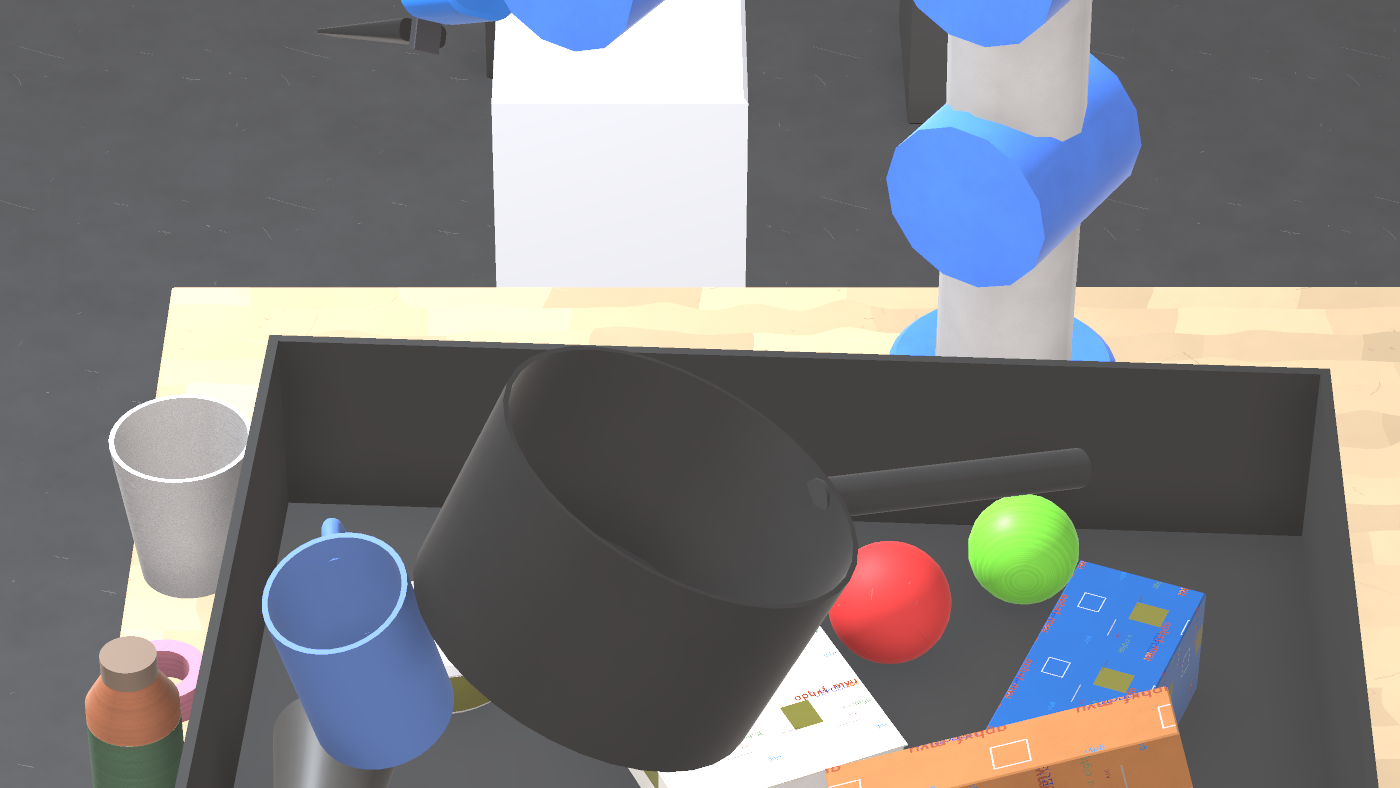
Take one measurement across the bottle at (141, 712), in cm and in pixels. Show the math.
Actual span: about 4.9 cm
Edges: (86, 717), (180, 709)
Apparent span = sqrt((180 - 86)^2 + (717 - 709)^2) = 94 px
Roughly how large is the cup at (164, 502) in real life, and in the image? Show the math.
Actual span: about 10.9 cm
Edges: (148, 583), (187, 395)
Apparent span = sqrt((187 - 148)^2 + (583 - 395)^2) = 192 px
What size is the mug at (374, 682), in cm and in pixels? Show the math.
Actual span: about 12.7 cm
Edges: (311, 541), (409, 760)
Apparent span = sqrt((409 - 311)^2 + (760 - 541)^2) = 240 px
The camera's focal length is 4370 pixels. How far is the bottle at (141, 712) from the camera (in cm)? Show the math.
Depth = focal length * actual span / apparent span = 4370 * 4.9 / 94 = 227.8 cm
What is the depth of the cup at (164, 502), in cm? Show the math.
Depth = focal length * actual span / apparent span = 4370 * 10.9 / 192 = 248.1 cm
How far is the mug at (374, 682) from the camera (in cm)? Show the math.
Depth = focal length * actual span / apparent span = 4370 * 12.7 / 240 = 231.2 cm
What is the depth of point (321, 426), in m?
2.51
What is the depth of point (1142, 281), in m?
4.04
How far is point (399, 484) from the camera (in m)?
2.54
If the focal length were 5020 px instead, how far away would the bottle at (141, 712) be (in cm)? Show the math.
Depth = focal length * actual span / apparent span = 5020 * 4.9 / 94 = 261.7 cm
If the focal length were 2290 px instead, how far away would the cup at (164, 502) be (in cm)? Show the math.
Depth = focal length * actual span / apparent span = 2290 * 10.9 / 192 = 130.0 cm
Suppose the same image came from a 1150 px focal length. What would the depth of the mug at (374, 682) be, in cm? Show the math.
Depth = focal length * actual span / apparent span = 1150 * 12.7 / 240 = 60.9 cm
